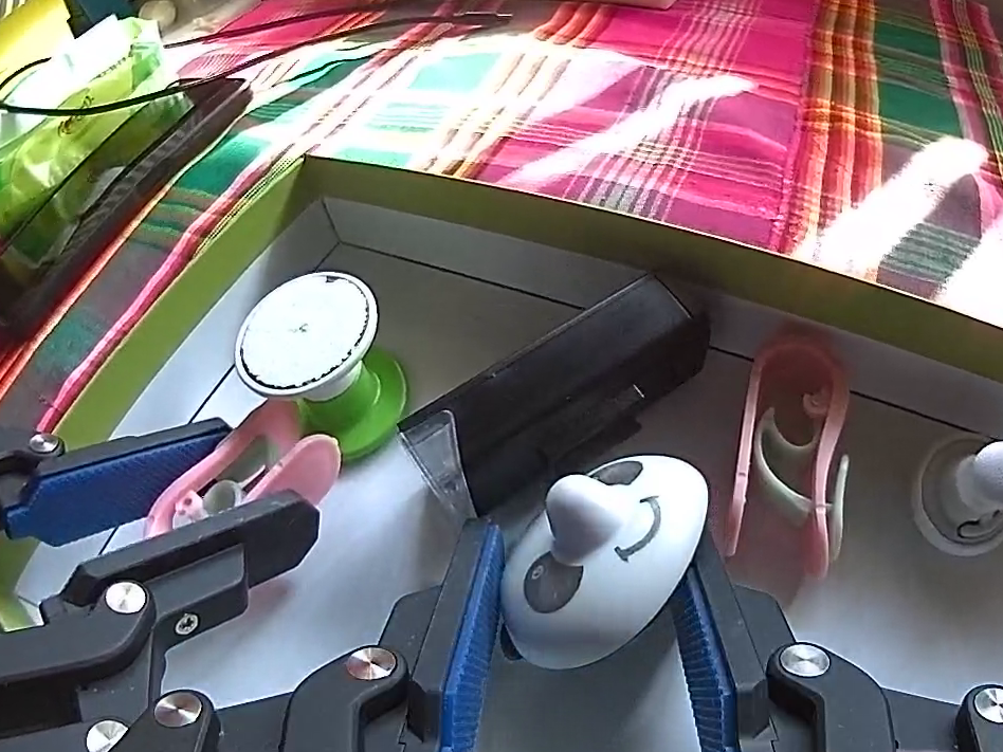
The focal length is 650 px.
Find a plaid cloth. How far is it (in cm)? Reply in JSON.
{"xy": [909, 141], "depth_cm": 20.9}
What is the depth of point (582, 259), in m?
0.152
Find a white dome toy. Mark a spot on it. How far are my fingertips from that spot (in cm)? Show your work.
Where the fingertips would meet: at (584, 553), depth ≈ 12.9 cm
White dome toy: at (609, 551), depth ≈ 9.9 cm
Forward = object depth - fingertip depth = 9.9 - 12.9 = -3.0 cm
Right of the fingertips ≈ 0.4 cm
Down from the fingertips ≈ -0.9 cm
Total distance = √(forward² + right² + down²) = √((-3.0)² + 0.4² + (-0.9)²) = 3.2 cm
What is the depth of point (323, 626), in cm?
12.3
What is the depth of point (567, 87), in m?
0.237
